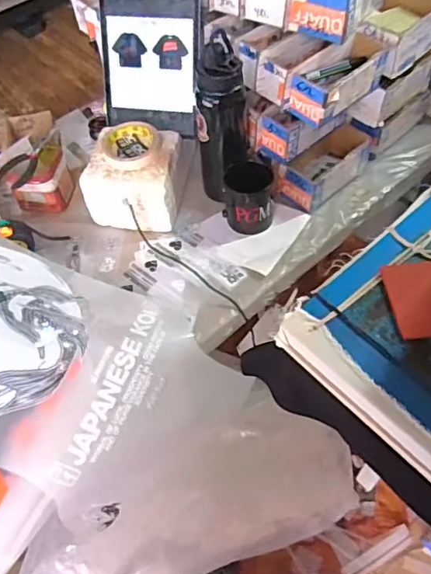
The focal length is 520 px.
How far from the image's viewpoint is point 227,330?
2.586 ft

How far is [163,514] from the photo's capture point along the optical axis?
79.3cm

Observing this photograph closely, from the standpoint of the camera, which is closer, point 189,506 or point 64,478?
point 64,478

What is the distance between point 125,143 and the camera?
85.1 cm

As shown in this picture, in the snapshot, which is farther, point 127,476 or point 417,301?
point 127,476

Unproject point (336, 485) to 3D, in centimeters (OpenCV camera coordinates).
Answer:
(18.9, 30.8, 82.5)

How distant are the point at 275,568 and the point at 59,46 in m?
1.391

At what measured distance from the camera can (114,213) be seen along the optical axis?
863mm

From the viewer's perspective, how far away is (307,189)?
0.854 meters

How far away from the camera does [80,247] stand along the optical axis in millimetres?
886

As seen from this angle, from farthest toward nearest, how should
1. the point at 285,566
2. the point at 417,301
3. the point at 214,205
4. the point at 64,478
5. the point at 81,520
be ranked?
the point at 285,566 > the point at 214,205 > the point at 81,520 > the point at 64,478 > the point at 417,301

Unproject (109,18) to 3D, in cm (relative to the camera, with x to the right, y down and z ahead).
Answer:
(-17.0, -42.9, 80.9)

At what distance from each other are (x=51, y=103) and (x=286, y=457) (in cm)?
88.9

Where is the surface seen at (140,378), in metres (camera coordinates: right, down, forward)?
(-0.101, 0.123, 0.710)

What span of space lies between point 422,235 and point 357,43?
36.0 cm

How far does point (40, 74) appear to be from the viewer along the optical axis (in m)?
1.253

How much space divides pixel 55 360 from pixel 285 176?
1.559ft

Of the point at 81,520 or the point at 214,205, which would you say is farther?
the point at 214,205

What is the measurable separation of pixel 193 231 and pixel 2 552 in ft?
1.730

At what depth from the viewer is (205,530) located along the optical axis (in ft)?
2.649

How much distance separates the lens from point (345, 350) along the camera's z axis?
0.544 metres

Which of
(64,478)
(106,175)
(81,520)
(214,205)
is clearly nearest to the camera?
(64,478)

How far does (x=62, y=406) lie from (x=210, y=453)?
0.240 meters
